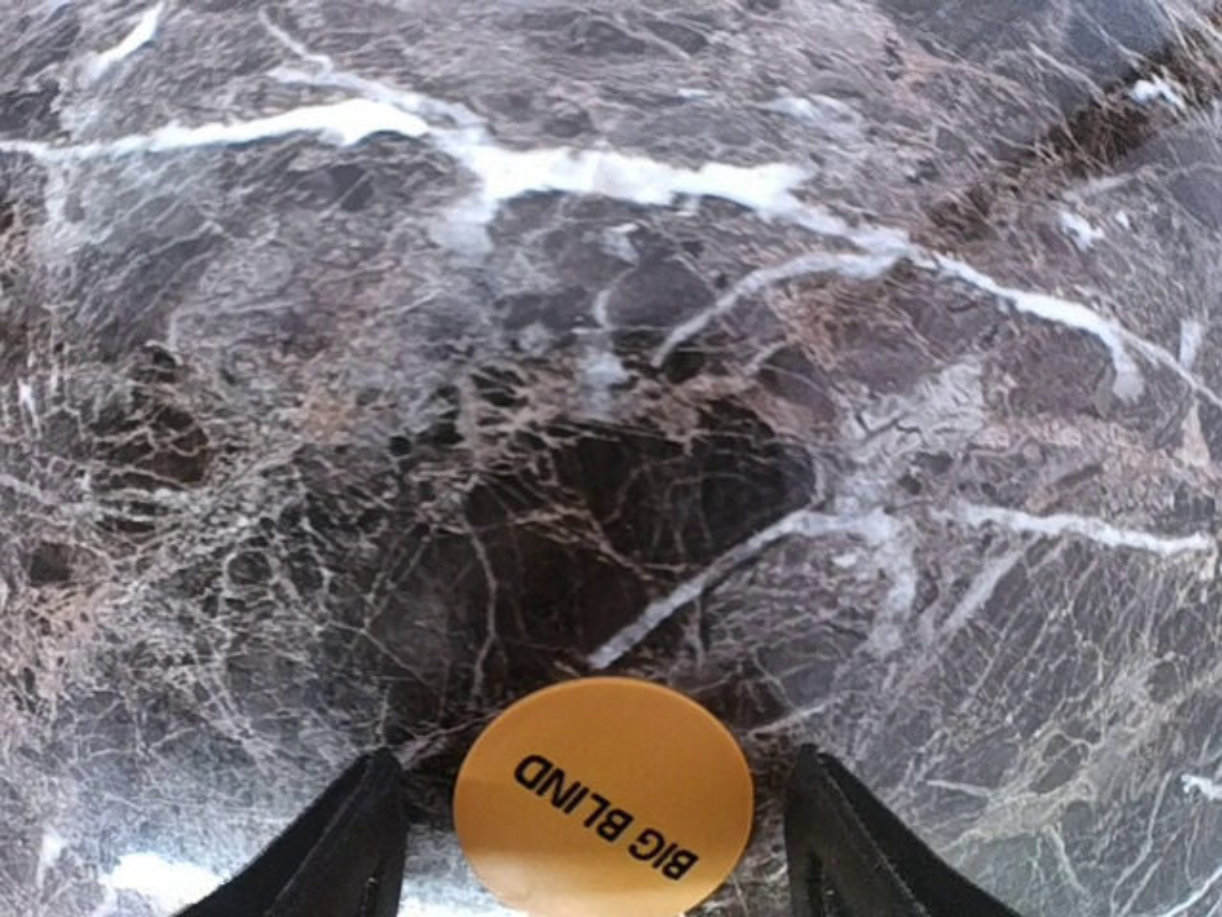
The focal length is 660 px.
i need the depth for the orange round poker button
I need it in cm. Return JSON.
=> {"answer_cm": 9.5}
